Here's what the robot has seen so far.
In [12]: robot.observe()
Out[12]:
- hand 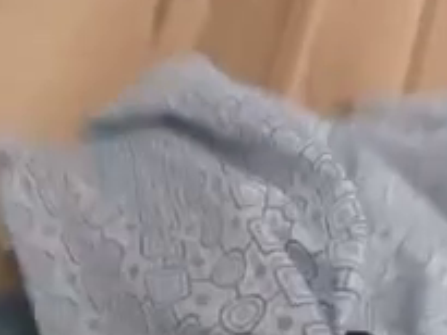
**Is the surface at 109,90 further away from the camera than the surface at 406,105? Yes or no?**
No

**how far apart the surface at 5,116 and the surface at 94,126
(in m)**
0.028

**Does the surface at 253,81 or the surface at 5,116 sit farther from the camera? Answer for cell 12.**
surface at 253,81

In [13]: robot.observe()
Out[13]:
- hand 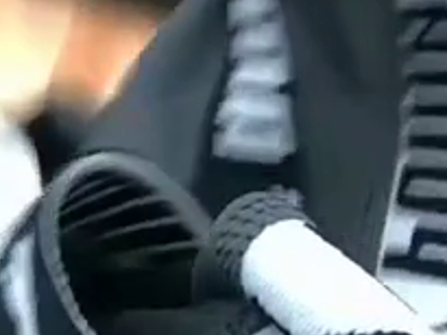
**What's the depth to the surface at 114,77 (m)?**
0.553

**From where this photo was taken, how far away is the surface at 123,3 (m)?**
0.600

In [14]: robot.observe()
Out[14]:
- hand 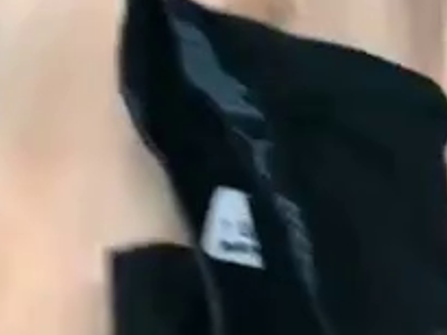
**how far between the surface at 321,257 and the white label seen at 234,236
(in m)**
0.046

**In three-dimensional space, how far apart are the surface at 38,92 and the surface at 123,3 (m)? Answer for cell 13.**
0.125

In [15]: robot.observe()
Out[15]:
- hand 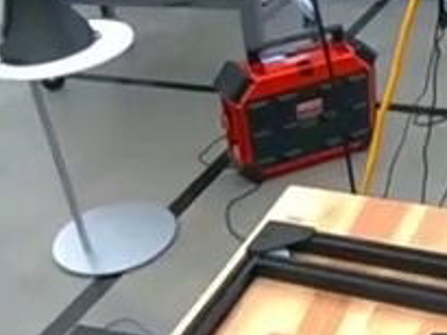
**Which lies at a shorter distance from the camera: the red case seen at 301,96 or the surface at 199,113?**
red case seen at 301,96

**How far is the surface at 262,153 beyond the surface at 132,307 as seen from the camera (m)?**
0.369

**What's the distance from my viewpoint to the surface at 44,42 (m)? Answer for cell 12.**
0.243

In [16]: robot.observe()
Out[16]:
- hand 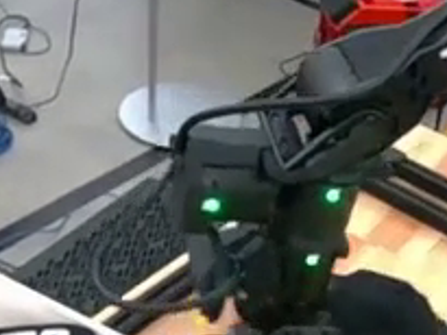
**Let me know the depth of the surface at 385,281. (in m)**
0.663

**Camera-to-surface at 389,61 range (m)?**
0.436

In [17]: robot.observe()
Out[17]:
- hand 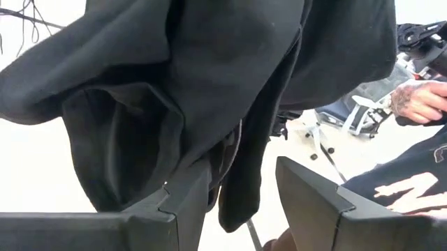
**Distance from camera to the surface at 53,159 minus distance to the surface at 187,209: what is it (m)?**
0.412

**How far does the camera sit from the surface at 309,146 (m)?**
2.338

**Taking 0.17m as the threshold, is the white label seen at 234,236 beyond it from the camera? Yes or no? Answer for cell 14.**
Yes

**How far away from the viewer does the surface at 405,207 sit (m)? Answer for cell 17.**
0.554

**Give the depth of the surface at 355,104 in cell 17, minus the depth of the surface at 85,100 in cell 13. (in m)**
1.519

